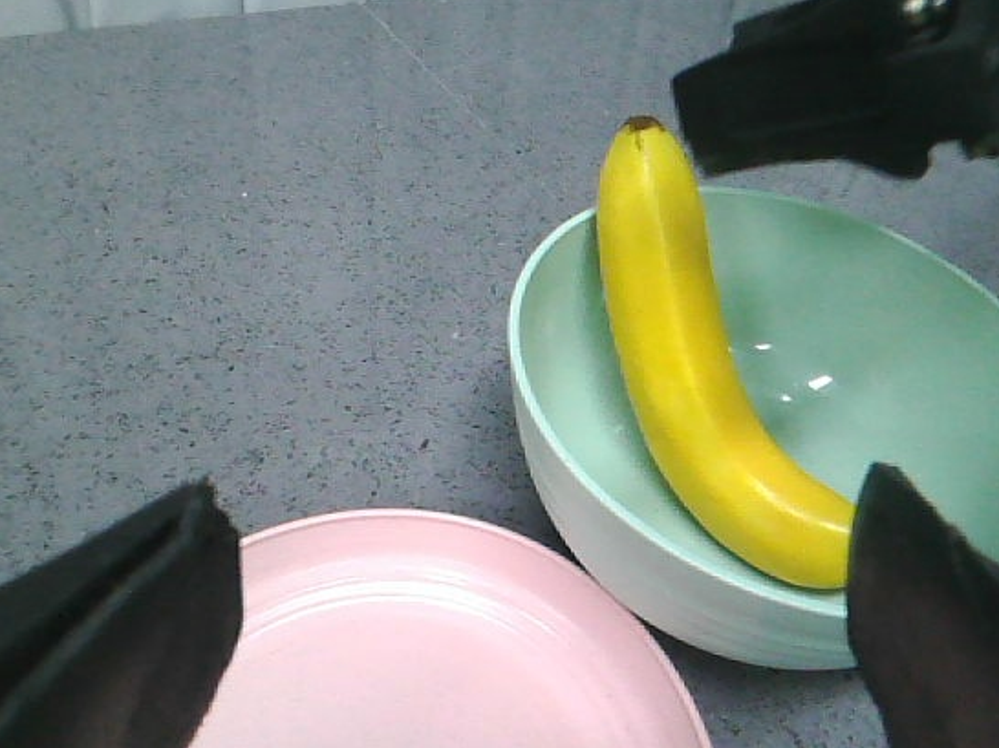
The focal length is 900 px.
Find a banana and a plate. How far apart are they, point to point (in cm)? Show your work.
Banana: pixel (767, 511), depth ≈ 30.7 cm
Plate: pixel (434, 679), depth ≈ 29.2 cm
Difference in the image plane ≈ 12.3 cm
Depth difference = 30.7 − 29.2 = 1.5 cm
Distance = √(difference in the image plane² + depth difference²) = √(12.3² + 1.5²) = 12.4 cm
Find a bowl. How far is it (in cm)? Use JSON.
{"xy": [877, 355], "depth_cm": 37.6}
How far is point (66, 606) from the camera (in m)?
0.074
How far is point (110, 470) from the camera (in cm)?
33.5
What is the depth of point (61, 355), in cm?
37.1
